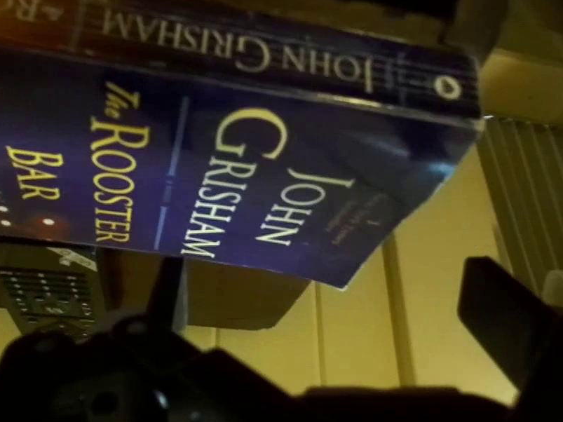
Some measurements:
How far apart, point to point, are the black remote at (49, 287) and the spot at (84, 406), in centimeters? Around 15.0 centimeters.
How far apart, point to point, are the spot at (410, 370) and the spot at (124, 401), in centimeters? Around 34.8 centimeters.
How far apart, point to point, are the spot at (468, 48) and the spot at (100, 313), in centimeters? Around 21.3 centimeters.
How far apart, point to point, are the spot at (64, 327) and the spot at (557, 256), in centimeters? Around 52.3 centimeters.
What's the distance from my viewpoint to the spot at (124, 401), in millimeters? Close to 112 millimeters.
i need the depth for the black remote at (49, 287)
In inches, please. That's 9.4 inches.
